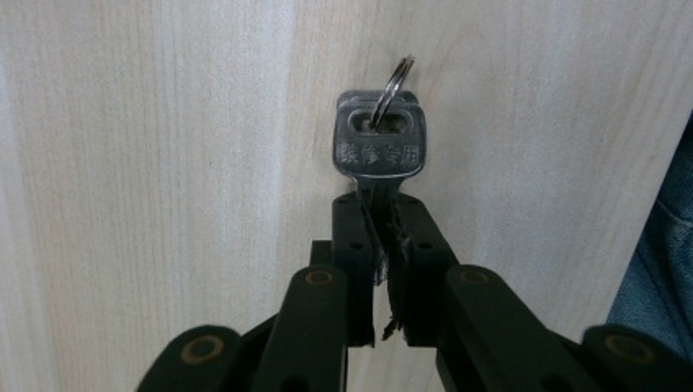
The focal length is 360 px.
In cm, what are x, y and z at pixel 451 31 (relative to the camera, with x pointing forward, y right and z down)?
(9.4, 2.8, -4.4)

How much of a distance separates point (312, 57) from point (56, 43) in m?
0.074

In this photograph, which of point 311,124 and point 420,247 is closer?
point 420,247

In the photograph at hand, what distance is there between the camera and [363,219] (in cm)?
8.6

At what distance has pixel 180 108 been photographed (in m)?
0.104

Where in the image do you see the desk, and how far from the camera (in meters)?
(164,164), 0.110 meters

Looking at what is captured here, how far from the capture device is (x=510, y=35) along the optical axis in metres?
0.093

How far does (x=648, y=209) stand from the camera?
4.15 inches

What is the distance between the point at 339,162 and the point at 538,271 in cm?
7.7

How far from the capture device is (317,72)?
0.326 ft

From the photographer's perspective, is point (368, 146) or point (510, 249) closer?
point (368, 146)

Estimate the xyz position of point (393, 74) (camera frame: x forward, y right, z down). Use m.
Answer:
(0.097, 0.013, -0.034)

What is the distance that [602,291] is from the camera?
0.114m

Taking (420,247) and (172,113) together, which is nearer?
(420,247)

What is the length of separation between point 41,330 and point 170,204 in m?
0.075

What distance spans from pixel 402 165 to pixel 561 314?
3.23 inches

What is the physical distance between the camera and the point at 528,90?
0.097 meters

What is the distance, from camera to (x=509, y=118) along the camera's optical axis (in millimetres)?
100
